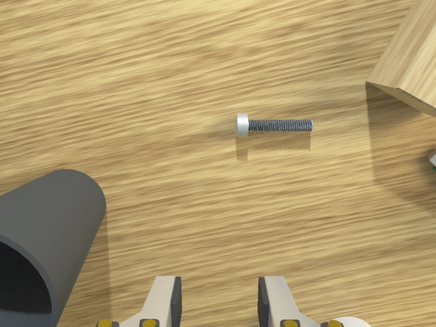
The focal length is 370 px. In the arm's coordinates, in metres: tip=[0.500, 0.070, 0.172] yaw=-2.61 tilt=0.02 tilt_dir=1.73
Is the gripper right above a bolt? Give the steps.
Bolt: at (270, 126)
Spot straight below the gripper: (220, 201)
Offset right in the picture ~ 0.030 m
Offset up in the picture ~ 0.055 m
Picture right, in the arm's axes = (cos(yaw), sin(yaw)) = (cos(-2.61), sin(-2.61)) = (-0.862, -0.507)
Picture up, in the arm's axes = (-sin(yaw), cos(yaw)) = (0.507, -0.862)
Move = offset right * picture right + offset up * picture up = 0.030 * (-0.862, -0.507) + 0.055 * (0.507, -0.862) = (0.002, -0.063) m
New position = tip + move = (0.500, 0.070) + (0.002, -0.063) = (0.502, 0.007) m
Distance to move = sqrt(0.002**2 + (-0.063)**2) = 0.063 m
Lined up (within 0.02 m)? 0.063 >= 0.02, so no
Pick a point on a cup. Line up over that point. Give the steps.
Cup: at (49, 240)
Spot straight below the gripper: (220, 201)
Offset right in the picture ~ -0.077 m
Offset up in the picture ~ 0.019 m (measured in the arm's xy plane; from this camera angle, the point appears below the landing spot)
Picture right, in the arm's axes = (cos(yaw), sin(yaw)) = (cos(-2.61), sin(-2.61)) = (-0.862, -0.507)
Picture up, in the arm's axes = (-sin(yaw), cos(yaw)) = (0.507, -0.862)
Move = offset right * picture right + offset up * picture up = -0.077 * (-0.862, -0.507) + 0.019 * (0.507, -0.862) = (0.076, 0.023) m
New position = tip + move = (0.500, 0.070) + (0.076, 0.023) = (0.576, 0.093) m
Distance to move = sqrt(0.076**2 + 0.023**2) = 0.079 m
Lined up before moving (within 0.02 m)? 0.079 >= 0.02, so no
